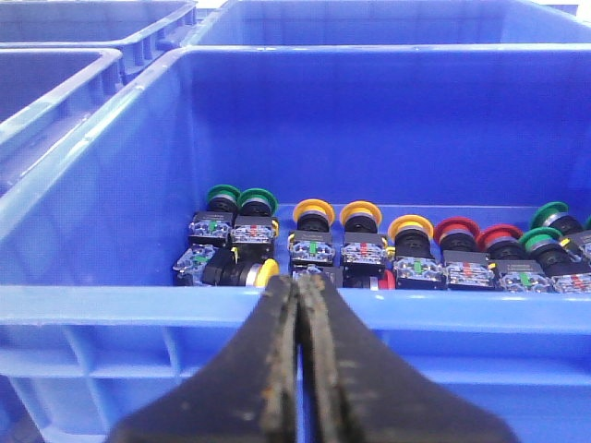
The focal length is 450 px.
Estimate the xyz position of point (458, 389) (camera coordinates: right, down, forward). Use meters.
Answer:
(0.056, 0.064, 0.158)

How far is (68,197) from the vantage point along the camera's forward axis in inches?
8.24

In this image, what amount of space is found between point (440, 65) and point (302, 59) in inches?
4.59

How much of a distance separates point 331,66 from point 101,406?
31.2 cm

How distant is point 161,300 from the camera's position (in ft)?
0.442

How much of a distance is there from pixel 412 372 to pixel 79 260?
0.622ft

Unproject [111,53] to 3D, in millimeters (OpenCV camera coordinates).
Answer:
(-154, -124, 381)

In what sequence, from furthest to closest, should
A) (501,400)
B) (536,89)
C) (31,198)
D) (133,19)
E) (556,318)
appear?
(133,19) → (536,89) → (31,198) → (501,400) → (556,318)

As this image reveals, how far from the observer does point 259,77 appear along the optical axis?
396 mm

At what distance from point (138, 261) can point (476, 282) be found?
235 mm

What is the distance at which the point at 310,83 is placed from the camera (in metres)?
0.397

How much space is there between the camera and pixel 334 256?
36.0cm

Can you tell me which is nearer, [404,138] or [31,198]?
[31,198]

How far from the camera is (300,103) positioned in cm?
40.7

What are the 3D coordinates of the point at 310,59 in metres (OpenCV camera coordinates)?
(0.012, -0.122, 0.388)

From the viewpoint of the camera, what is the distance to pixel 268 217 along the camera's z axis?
395 mm

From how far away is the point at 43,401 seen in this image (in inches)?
6.60

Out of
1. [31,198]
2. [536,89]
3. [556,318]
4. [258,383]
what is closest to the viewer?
[258,383]

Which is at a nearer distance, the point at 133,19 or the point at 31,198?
the point at 31,198

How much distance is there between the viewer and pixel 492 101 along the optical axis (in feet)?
1.315

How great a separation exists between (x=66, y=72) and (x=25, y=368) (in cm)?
31.8

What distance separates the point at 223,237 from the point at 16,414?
204 mm

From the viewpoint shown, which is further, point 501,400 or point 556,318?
point 501,400
